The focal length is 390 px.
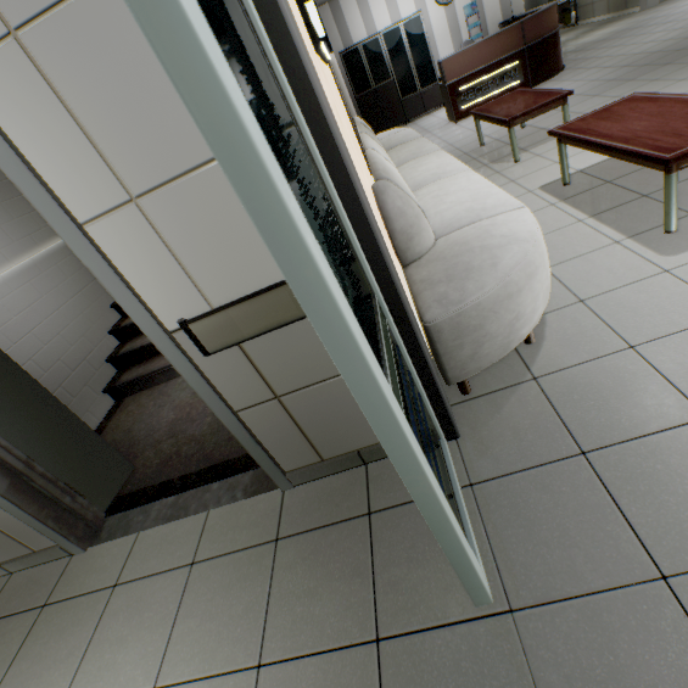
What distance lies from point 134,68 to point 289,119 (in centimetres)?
50

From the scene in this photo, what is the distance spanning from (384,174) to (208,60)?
6.60ft

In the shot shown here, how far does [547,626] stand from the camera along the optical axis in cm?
130

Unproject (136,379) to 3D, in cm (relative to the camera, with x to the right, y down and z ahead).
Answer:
(-204, 34, 396)

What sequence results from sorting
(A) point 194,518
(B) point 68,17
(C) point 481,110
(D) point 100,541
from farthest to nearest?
(C) point 481,110, (D) point 100,541, (A) point 194,518, (B) point 68,17

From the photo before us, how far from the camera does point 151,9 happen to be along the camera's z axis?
1.58 ft

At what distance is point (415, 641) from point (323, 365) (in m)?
1.08

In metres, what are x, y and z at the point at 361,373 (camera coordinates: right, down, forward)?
(0.04, 0.06, 0.82)

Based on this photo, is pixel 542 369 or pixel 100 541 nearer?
pixel 542 369

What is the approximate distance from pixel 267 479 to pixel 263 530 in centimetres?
32

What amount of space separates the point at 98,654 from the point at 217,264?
1955 millimetres

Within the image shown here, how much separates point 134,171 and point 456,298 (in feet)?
4.65

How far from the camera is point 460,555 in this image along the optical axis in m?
1.23

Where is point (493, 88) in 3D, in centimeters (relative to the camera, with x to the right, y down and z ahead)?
(306, -521, 759)

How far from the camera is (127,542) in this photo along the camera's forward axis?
8.08ft

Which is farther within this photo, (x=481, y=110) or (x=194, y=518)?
(x=481, y=110)

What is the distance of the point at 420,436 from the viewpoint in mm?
1350

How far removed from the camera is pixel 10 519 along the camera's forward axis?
240 cm

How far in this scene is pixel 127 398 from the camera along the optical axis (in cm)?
409

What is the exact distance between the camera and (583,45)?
9.01 m

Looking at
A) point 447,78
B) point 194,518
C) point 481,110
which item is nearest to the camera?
point 194,518

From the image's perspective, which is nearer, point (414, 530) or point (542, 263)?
point (414, 530)

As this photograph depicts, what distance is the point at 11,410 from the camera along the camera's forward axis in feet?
7.90
